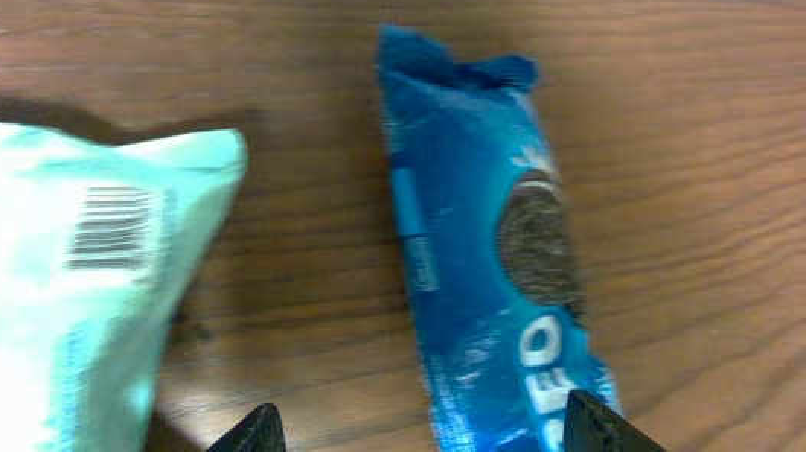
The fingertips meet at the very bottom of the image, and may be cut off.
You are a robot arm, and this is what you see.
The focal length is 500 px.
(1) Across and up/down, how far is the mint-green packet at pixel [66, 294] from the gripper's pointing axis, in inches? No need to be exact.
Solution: To center the mint-green packet at pixel [66, 294] on the tool axis, the gripper moves 3 inches to the left and 1 inch up.
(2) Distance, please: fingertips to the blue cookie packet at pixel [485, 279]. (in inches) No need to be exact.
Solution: Right now, the blue cookie packet at pixel [485, 279] is 2 inches from the gripper tips.
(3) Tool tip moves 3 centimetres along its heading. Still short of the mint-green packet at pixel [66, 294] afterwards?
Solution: Nope.
